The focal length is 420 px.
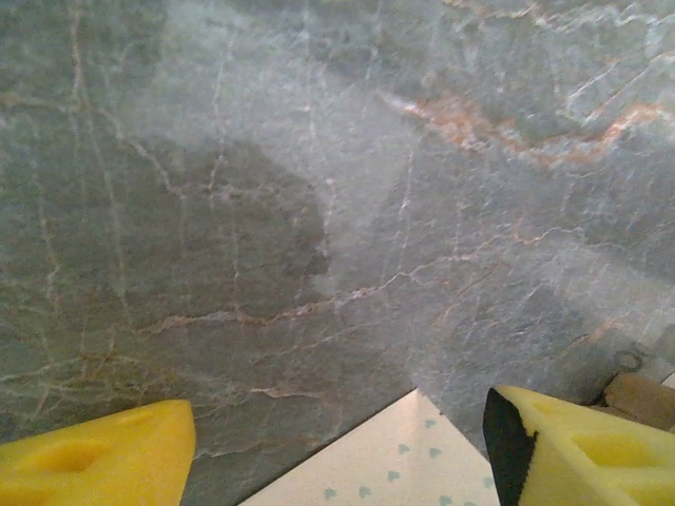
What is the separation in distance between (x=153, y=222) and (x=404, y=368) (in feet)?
0.307

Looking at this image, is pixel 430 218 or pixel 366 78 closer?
pixel 366 78

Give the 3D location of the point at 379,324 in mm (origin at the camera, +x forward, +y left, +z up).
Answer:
(121, -14, -20)

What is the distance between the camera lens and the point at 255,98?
0.252 ft

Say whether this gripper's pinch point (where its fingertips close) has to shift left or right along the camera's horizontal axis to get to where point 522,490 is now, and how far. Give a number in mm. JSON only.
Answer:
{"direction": "right", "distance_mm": 33}

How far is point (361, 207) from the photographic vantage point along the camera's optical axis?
10.0cm

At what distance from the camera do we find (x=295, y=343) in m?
0.108

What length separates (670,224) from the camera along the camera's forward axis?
0.196 m

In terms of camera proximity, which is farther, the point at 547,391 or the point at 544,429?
the point at 547,391

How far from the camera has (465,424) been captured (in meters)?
0.177

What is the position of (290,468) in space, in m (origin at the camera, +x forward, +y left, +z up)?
(0.130, 0.013, -0.068)

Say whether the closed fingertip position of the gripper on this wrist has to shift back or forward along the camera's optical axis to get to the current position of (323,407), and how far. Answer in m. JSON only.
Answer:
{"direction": "forward", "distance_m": 0.031}

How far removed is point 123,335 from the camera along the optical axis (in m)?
0.084

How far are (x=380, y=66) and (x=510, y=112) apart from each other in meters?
0.046

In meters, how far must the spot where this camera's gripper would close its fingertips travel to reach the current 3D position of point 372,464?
0.047

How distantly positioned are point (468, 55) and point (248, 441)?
11.5cm

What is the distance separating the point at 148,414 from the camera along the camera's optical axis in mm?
81

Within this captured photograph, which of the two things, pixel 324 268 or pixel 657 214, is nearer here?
pixel 324 268

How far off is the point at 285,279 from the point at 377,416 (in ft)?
0.225

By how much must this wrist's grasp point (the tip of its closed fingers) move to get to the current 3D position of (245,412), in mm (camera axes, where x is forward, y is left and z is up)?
(16, 24, -7)

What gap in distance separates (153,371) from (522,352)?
0.148 m

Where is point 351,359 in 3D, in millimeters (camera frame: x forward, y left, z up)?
(122, -6, -31)

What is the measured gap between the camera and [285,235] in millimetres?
93

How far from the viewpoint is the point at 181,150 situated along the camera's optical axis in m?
0.074

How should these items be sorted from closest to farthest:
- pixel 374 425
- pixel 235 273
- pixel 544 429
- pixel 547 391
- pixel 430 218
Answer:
pixel 544 429
pixel 235 273
pixel 430 218
pixel 374 425
pixel 547 391

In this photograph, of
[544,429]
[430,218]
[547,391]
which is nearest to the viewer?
[544,429]

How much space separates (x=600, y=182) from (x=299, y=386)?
0.421ft
